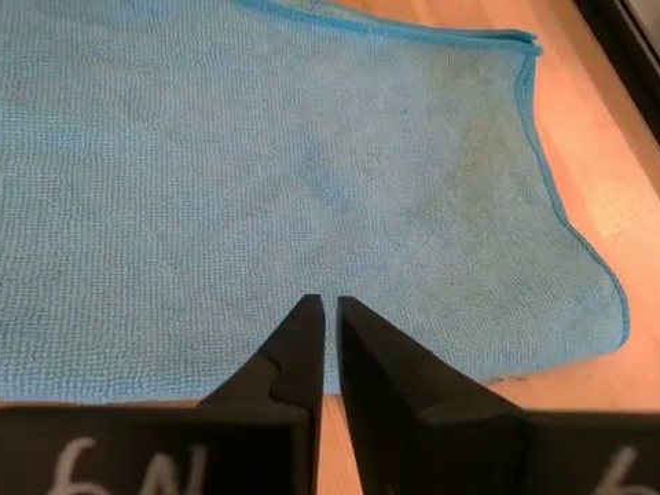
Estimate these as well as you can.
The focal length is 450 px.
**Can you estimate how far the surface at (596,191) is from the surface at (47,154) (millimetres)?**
Roughly 291 mm

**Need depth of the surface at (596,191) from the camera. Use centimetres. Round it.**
Roughly 28 cm

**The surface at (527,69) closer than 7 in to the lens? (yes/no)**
No

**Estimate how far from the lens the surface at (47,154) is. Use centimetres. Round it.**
Roughly 16 cm

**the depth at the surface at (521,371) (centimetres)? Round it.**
Roughly 21 cm

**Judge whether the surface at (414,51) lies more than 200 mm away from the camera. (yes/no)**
Yes

